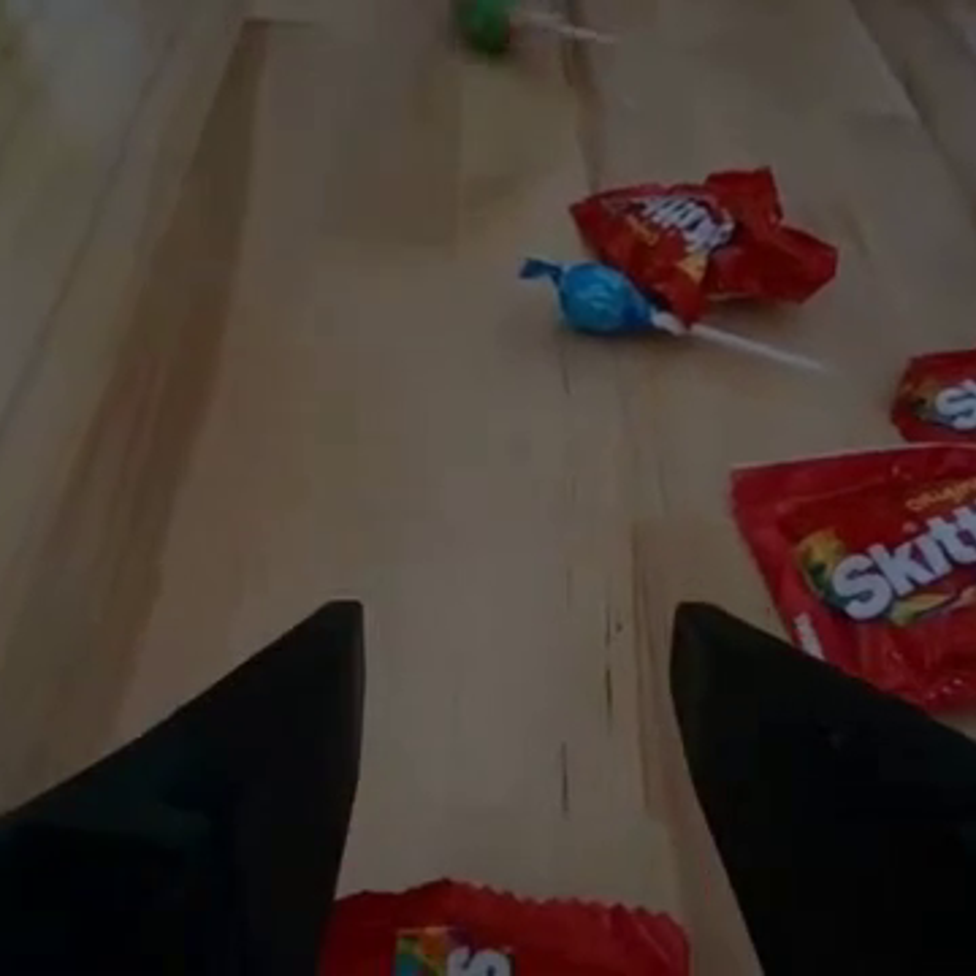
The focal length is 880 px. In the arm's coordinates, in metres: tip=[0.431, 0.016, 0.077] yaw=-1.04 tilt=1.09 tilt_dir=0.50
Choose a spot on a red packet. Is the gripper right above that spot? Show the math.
Red packet: at (486, 931)
Going straight down, the gripper lands at: (487, 864)
Error right in the picture ≈ -0.001 m
Error up in the picture ≈ -0.014 m
Picture right, in the arm's axes = (cos(yaw), sin(yaw)) = (cos(-1.04), sin(-1.04)) = (0.506, -0.862)
Picture up, in the arm's axes = (-sin(yaw), cos(yaw)) = (0.862, 0.506)
Move = error right × picture right + error up × picture up = -0.001 × (0.506, -0.862) + (-0.014) × (0.862, 0.506) = (-0.013, -0.006) m
New position = tip + move = (0.431, 0.016) + (-0.013, -0.006) = (0.418, 0.010) m
Distance to move = √((-0.013)² + (-0.006)²) = 0.014 m
Lined up (within 0.02 m)? 0.014 < 0.02, so yes
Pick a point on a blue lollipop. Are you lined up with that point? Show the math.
Blue lollipop: at (603, 299)
Going straight down, the gripper lands at: (487, 864)
Error right in the picture ≈ 0.036 m
Error up in the picture ≈ 0.150 m
Picture right, in the arm's axes = (cos(yaw), sin(yaw)) = (cos(-1.04), sin(-1.04)) = (0.506, -0.862)
Picture up, in the arm's axes = (-sin(yaw), cos(yaw)) = (0.862, 0.506)
Move = error right × picture right + error up × picture up = 0.036 × (0.506, -0.862) + 0.150 × (0.862, 0.506) = (0.148, 0.045) m
New position = tip + move = (0.431, 0.016) + (0.148, 0.045) = (0.579, 0.061) m
Distance to move = √(0.148² + 0.045²) = 0.155 m
Lined up (within 0.02 m)? 0.155 ≥ 0.02, so no
